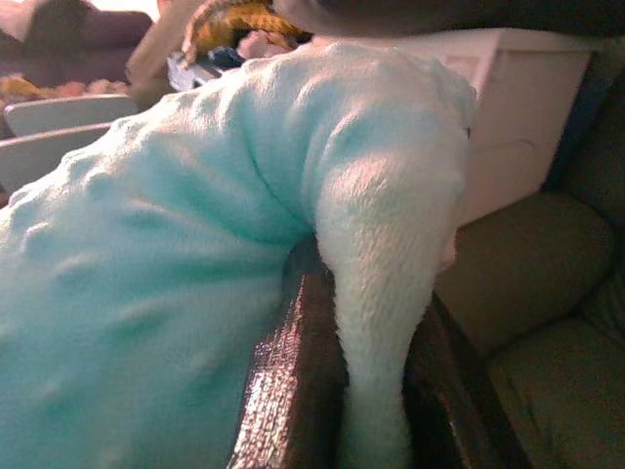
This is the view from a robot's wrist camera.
Is the surface at (289,179) set back farther from the camera than the surface at (379,149)? Answer yes or no. -> yes
Please estimate how far the surface at (321,262) lies from the surface at (289,179). Tell me briefly. -> The surface at (321,262) and the surface at (289,179) sit about 27 mm from each other.
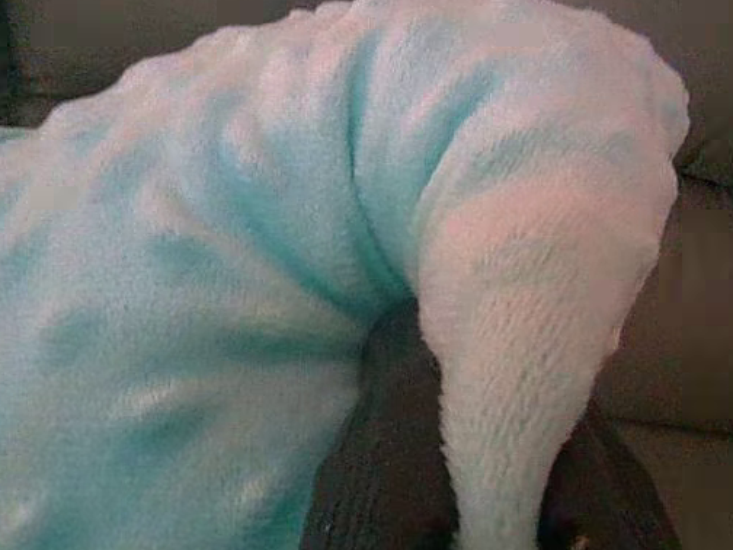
Is the surface at (188,539) set back farther from the camera than the surface at (103,204)? Answer yes or no. -> no
Please estimate how far the surface at (103,204) lies from the surface at (560,61). Tell me briefly. -> The surface at (103,204) and the surface at (560,61) sit about 76 mm from each other.
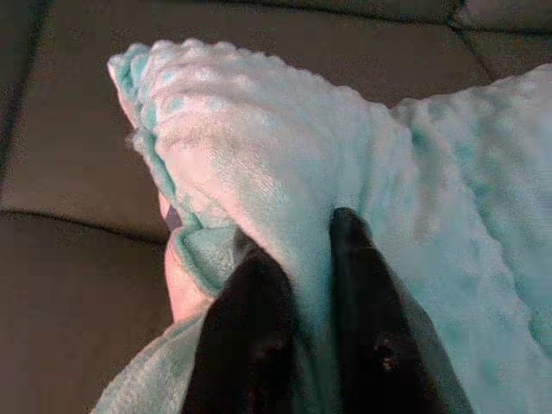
Is the surface at (32,169) set back farther from the camera than the surface at (186,107)? Answer yes or no. -> yes
Please estimate how far the surface at (48,167) lies from the surface at (32,169). Tell me briefly. -> The surface at (48,167) and the surface at (32,169) sit about 11 mm from each other.
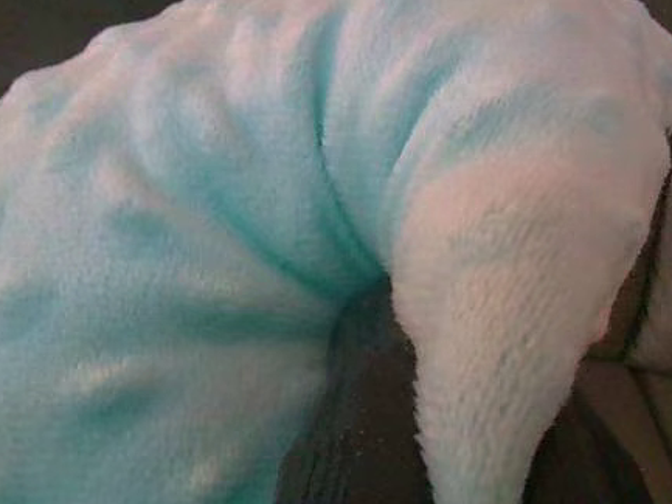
Is the surface at (222,69) set back farther from the camera than the surface at (640,393)? Answer yes or no. -> no
Please estimate how far the surface at (415,75) lies from the surface at (550,6). Tell me briefly. -> The surface at (415,75) and the surface at (550,6) sit about 25 mm from each other.
